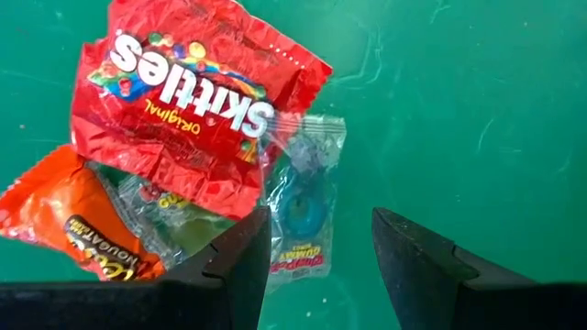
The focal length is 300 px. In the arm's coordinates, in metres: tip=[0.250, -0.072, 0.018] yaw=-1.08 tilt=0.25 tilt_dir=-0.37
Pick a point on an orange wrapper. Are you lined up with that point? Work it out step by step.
Orange wrapper: at (61, 215)
Where the gripper would land: (309, 202)
Gap right in the picture ≈ -0.090 m
Gap up in the picture ≈ 0.005 m (measured in the arm's xy plane; from this camera angle, the point appears below the landing spot)
Picture right, in the arm's axes = (cos(yaw), sin(yaw)) = (cos(-1.08), sin(-1.08)) = (0.471, -0.882)
Picture up, in the arm's axes = (-sin(yaw), cos(yaw)) = (0.882, 0.471)
Move = gap right · picture right + gap up · picture up = -0.090 · (0.471, -0.882) + 0.005 · (0.882, 0.471) = (-0.038, 0.082) m
Target = tip + move = (0.250, -0.072) + (-0.038, 0.082) = (0.212, 0.010) m
Distance to move = √((-0.038)² + 0.082²) = 0.090 m
Lined up (within 0.02 m)? 0.090 ≥ 0.02, so no
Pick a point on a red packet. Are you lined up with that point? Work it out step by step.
Red packet: at (193, 74)
Where the gripper would land: (309, 202)
Gap right in the picture ≈ -0.045 m
Gap up in the picture ≈ 0.052 m
Picture right, in the arm's axes = (cos(yaw), sin(yaw)) = (cos(-1.08), sin(-1.08)) = (0.471, -0.882)
Picture up, in the arm's axes = (-sin(yaw), cos(yaw)) = (0.882, 0.471)
Move = gap right · picture right + gap up · picture up = -0.045 · (0.471, -0.882) + 0.052 · (0.882, 0.471) = (0.025, 0.064) m
Target = tip + move = (0.250, -0.072) + (0.025, 0.064) = (0.275, -0.008) m
Distance to move = √(0.025² + 0.064²) = 0.069 m
Lined up (within 0.02 m)? 0.069 ≥ 0.02, so no
